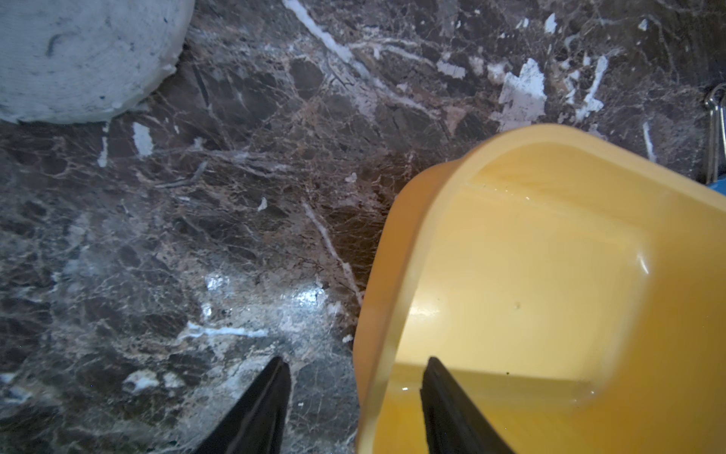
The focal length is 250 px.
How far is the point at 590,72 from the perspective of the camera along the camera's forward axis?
0.161m

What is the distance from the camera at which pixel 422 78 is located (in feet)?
0.455

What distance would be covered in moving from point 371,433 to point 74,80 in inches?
6.67

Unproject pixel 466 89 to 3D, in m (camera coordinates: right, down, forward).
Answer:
(0.063, -0.073, 0.145)

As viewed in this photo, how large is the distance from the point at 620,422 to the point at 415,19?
0.966 feet

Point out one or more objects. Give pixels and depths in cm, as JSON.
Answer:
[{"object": "white disc", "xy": [78, 58], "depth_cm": 9.9}]

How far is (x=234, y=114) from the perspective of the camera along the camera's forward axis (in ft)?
0.403

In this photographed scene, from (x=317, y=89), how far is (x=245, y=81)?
0.111ft

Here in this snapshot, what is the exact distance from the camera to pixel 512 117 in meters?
0.155

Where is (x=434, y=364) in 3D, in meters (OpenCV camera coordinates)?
(0.027, 0.045, 0.088)

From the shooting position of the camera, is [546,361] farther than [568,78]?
Yes

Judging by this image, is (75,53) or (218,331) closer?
(75,53)

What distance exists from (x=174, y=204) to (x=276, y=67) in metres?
0.079

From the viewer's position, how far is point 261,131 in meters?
0.127

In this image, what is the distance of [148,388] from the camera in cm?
13.7

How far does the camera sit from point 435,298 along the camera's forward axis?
16.0 cm

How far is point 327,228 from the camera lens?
0.142m

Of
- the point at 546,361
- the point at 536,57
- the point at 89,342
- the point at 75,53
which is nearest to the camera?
the point at 75,53
